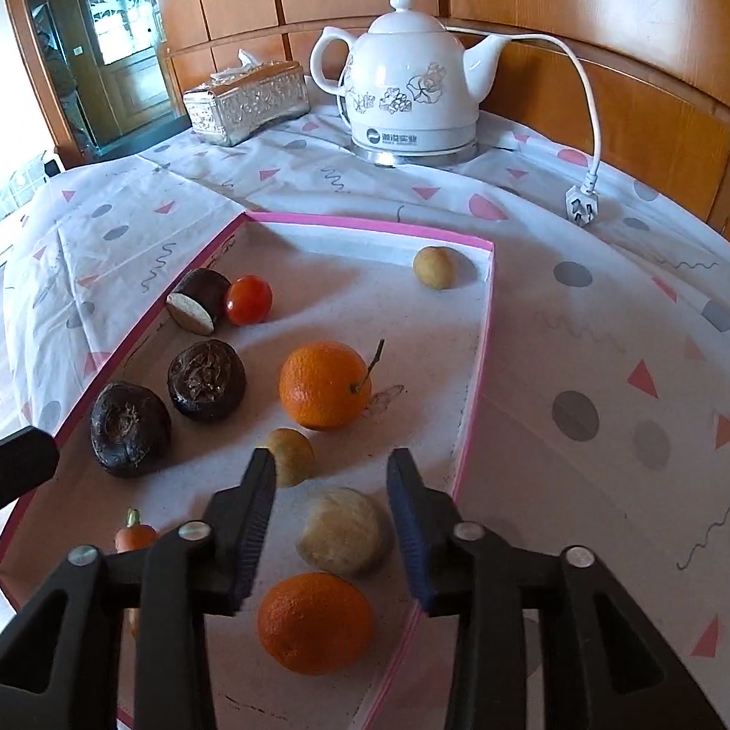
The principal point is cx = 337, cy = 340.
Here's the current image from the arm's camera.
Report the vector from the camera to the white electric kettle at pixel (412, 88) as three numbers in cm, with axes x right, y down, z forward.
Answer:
7.8, -25.2, 28.8
